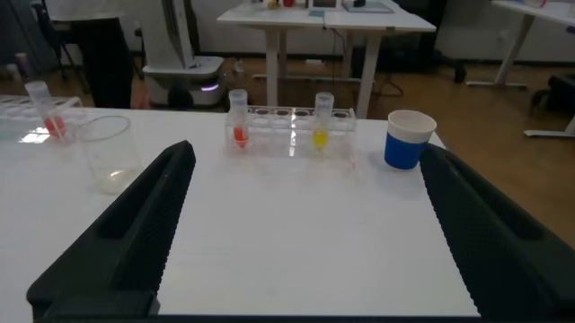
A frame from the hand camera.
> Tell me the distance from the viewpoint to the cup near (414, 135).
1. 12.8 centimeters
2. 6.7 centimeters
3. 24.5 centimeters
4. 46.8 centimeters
4
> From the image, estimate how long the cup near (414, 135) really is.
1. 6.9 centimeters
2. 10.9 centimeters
2
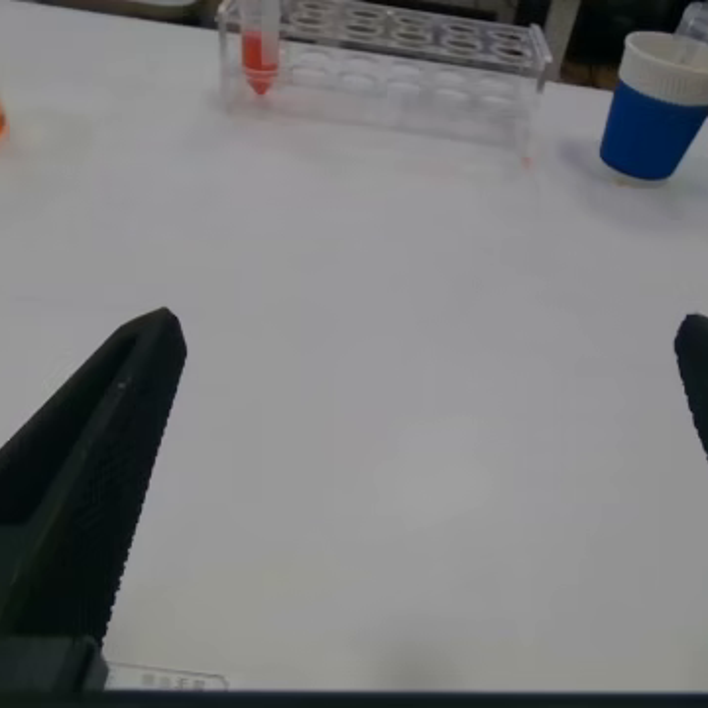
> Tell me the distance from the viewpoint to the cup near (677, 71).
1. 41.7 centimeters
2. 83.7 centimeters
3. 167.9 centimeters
1
